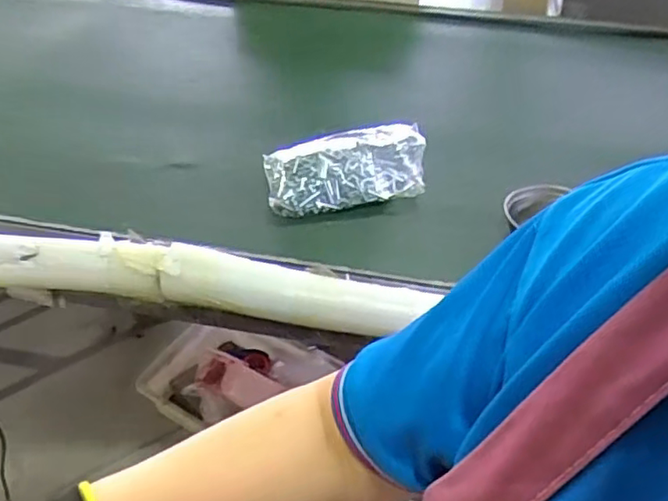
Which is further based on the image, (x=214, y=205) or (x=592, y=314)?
(x=214, y=205)

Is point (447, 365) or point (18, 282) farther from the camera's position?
point (18, 282)

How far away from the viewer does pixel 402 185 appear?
3.460 feet

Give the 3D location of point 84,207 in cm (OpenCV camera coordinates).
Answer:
(-45.1, -7.8, 111.3)

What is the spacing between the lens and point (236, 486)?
0.37 meters

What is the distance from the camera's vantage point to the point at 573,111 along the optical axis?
4.221 feet

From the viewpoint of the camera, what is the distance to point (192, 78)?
1529mm

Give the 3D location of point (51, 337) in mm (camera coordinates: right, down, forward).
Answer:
(-921, 284, 2009)

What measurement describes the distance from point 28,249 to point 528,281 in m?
0.80

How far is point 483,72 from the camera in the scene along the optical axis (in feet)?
4.64

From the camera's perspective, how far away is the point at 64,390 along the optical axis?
5.805 feet

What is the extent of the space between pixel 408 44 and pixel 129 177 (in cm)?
76.8

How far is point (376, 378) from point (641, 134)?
1086 mm

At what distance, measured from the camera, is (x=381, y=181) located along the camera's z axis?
1.03 meters

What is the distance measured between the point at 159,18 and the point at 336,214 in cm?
111.8

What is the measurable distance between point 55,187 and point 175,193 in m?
0.25

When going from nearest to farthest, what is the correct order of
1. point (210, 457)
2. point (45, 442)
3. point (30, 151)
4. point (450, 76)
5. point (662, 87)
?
1. point (210, 457)
2. point (30, 151)
3. point (662, 87)
4. point (450, 76)
5. point (45, 442)

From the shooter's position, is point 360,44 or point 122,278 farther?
point 360,44

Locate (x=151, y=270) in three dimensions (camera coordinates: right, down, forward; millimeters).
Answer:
(-256, 28, 861)

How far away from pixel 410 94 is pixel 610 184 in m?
1.19

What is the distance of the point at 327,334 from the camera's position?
862 mm

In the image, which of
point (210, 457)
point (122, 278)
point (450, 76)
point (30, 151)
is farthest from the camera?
point (450, 76)

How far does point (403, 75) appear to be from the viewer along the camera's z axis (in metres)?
1.46
